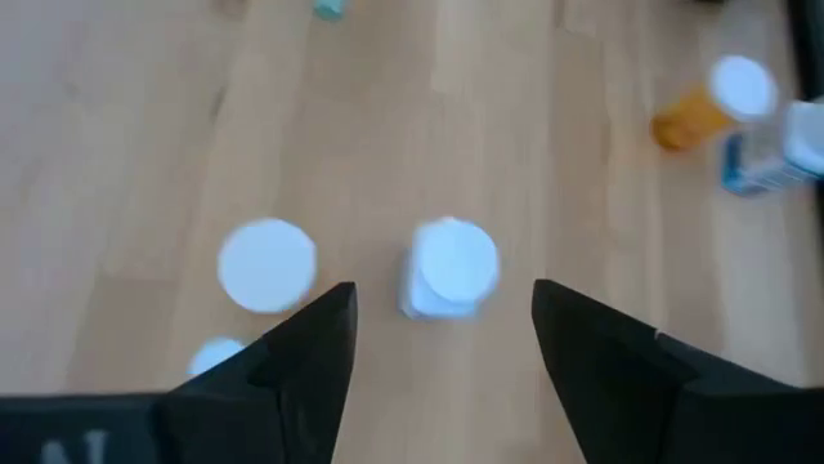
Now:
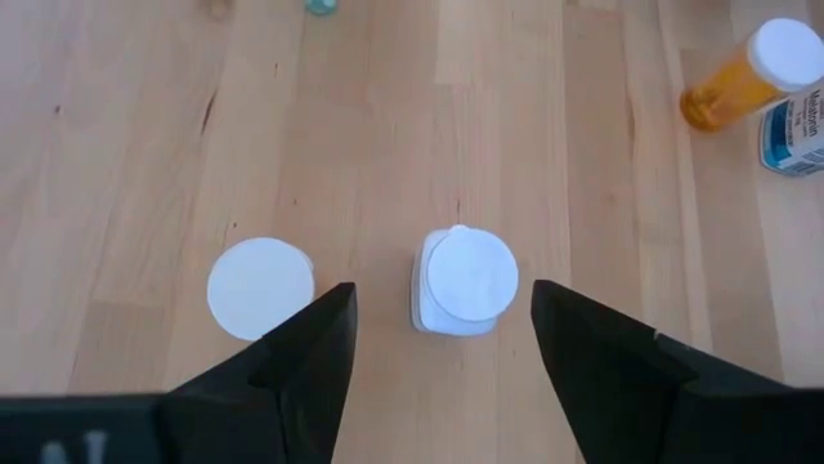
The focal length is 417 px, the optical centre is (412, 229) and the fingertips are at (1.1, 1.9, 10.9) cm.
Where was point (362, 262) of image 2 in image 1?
[358, 247]
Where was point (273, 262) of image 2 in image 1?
[281, 240]
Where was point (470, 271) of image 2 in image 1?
[458, 258]
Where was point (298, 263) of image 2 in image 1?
[302, 243]
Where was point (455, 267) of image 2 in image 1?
[446, 255]
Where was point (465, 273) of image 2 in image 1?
[454, 260]
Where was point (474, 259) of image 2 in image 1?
[463, 249]
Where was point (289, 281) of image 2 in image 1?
[293, 259]
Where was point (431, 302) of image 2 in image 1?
[423, 284]
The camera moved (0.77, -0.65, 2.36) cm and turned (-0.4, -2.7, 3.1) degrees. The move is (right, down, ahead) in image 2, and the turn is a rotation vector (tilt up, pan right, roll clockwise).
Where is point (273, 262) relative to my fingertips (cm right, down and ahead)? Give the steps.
Same point in image 1: (281, 240)
Lens distortion: small
With the camera's turn undone = (281, 240) rotated by (0.4, 2.7, -3.1) degrees = (303, 243)
Disparity in x = 303 - 273 = 30 px
Pixels from centre = 303 - 412 = -109 px
Depth = (focal length * move right - pixels from centre * move ahead) / disparity = (417 * 0.77 - (-109) * 2.36) / 30 = (321.09 - (-257.24)) / 30 = 578.33 / 30 = 19.3 cm
Right of the camera = (x - centre x) * depth / focal length = (273 - 412) * 19.3 / 417 = -6.4 cm
Down from the camera = (y - centre y) * depth / focal length = (262 - 229) * 19.3 / 417 = 1.5 cm
Offset = (right, down, depth) - fingertips = (-6.4, 1.5, 19.3) - (1.1, 1.9, 10.9) = (-7.5, -0.4, 8.4) cm
Would closing now pinch that exact spot? no
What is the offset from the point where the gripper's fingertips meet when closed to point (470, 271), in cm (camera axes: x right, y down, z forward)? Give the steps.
Same point in image 1: (458, 258)
Lens distortion: small
With the camera's turn undone = (458, 258) rotated by (0.4, 2.7, -3.1) degrees = (479, 252)
Disparity in y = 252 - 271 = -19 px
Pixels from centre = 252 - 229 = 23 px
Depth = (focal length * move down - pixels from centre * move ahead) / disparity = (417 * (-0.65) - 23 * 2.36) / (-19) = (-271.05 - 54.28) / (-19) = -325.33 / (-19) = 17.1 cm
Right of the camera = (x - centre x) * depth / focal length = (470 - 412) * 17.1 / 417 = 2.4 cm
Down from the camera = (y - centre y) * depth / focal length = (271 - 229) * 17.1 / 417 = 1.7 cm
Offset = (right, down, depth) - fingertips = (2.4, 1.7, 17.1) - (1.1, 1.9, 10.9) = (1.3, -0.2, 6.2) cm
Would closing now pinch that exact spot? no
